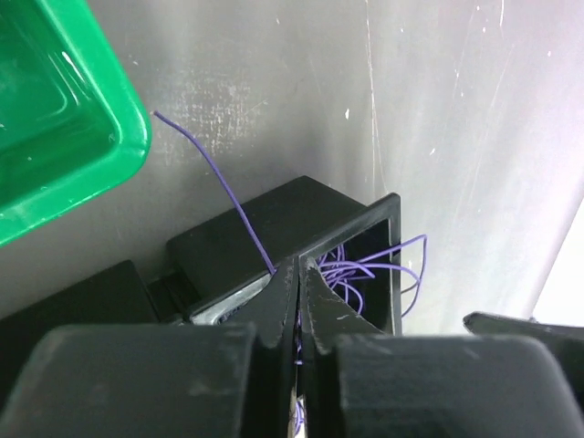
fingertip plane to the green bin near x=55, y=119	5.0 cm
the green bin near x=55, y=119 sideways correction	left 10.7 cm
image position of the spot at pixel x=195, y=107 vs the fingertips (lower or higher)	higher
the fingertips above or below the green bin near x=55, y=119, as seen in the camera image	below
